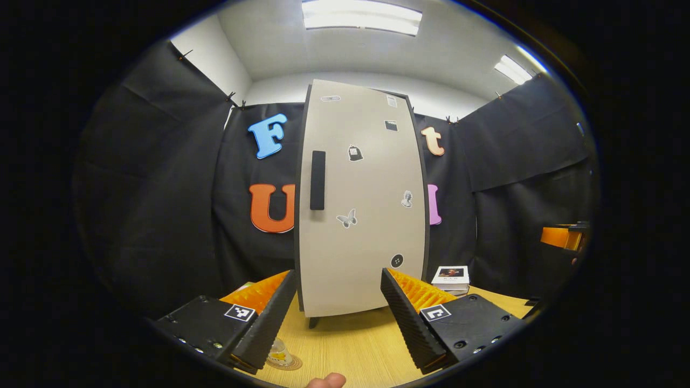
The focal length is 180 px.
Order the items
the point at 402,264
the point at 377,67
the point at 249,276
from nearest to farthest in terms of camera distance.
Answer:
1. the point at 402,264
2. the point at 249,276
3. the point at 377,67

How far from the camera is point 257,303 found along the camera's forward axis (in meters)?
0.08

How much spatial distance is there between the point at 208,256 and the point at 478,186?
5.631 ft

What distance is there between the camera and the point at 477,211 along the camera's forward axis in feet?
2.96

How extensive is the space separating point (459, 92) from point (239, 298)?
2634mm

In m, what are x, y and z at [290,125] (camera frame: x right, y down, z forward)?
(-0.343, -0.522, 1.002)

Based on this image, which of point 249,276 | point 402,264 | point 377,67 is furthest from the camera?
point 377,67

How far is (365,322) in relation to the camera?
0.48 m

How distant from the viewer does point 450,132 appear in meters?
1.05

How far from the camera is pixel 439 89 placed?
56.75 inches

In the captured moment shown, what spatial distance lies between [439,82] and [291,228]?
2.41 m

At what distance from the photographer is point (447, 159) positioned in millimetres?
1021

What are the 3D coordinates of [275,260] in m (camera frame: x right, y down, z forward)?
(-0.372, 0.400, 0.837)

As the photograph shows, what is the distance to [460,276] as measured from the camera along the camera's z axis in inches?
19.93

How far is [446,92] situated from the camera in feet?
4.73

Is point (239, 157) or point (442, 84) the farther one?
point (442, 84)

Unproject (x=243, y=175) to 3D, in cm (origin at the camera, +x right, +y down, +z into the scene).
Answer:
(-58.5, -13.7, 89.5)

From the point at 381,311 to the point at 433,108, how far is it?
1928 millimetres

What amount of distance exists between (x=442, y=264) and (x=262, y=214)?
45.83 inches

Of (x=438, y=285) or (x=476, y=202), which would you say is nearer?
(x=438, y=285)

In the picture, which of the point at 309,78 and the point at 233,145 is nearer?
the point at 233,145

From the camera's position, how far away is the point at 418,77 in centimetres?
145.8

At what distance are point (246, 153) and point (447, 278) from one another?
4.204 ft
